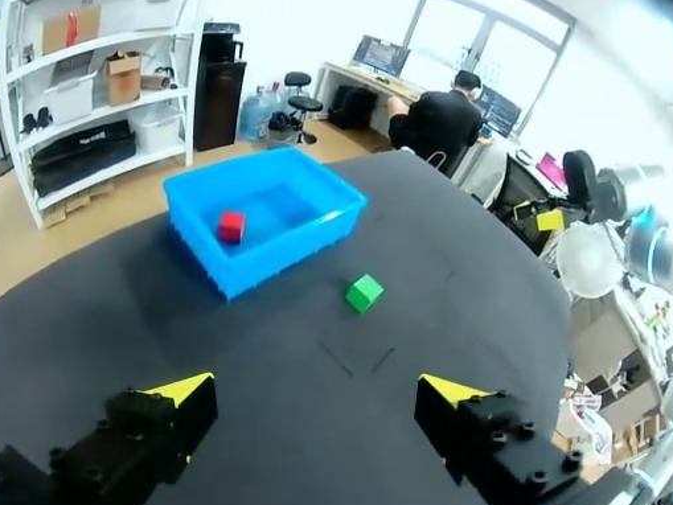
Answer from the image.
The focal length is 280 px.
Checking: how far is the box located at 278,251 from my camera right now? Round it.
Approx. 30 centimetres
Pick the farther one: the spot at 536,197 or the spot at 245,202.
The spot at 536,197
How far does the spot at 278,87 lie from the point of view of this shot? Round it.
Approx. 207 centimetres
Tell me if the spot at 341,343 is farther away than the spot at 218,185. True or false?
False
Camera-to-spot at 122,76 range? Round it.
Approx. 85 centimetres
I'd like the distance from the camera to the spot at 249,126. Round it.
Approx. 197 centimetres
